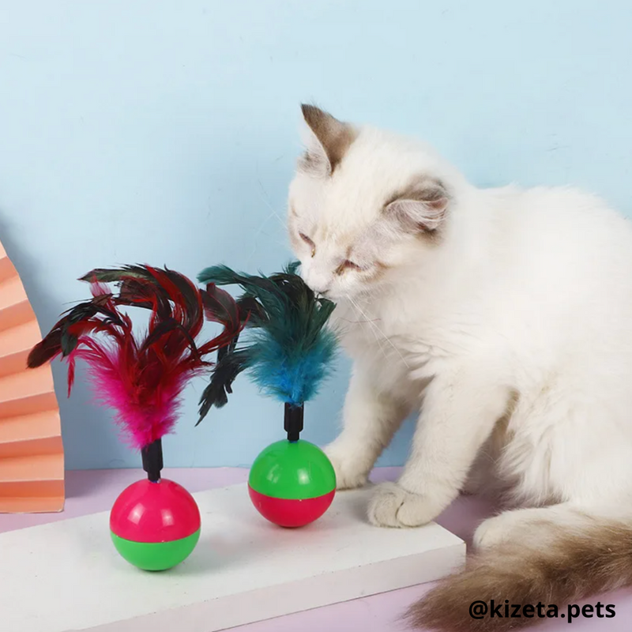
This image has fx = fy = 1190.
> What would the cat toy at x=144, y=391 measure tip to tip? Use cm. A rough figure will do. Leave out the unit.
15
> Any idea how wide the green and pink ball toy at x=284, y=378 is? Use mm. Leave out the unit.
64
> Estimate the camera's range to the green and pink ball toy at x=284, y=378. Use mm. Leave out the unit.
608
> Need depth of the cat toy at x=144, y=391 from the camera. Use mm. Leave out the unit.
561
